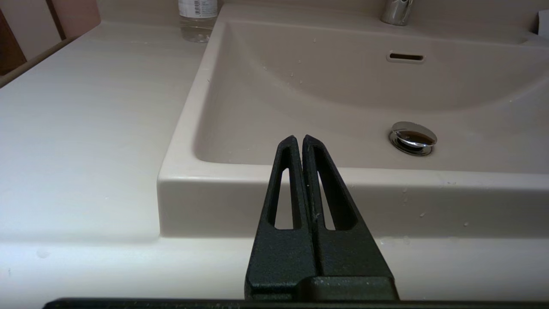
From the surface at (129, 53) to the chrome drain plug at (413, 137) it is 45.9cm.
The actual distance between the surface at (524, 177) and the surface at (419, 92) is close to 33.8cm.
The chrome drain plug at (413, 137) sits 43.0cm from the camera.
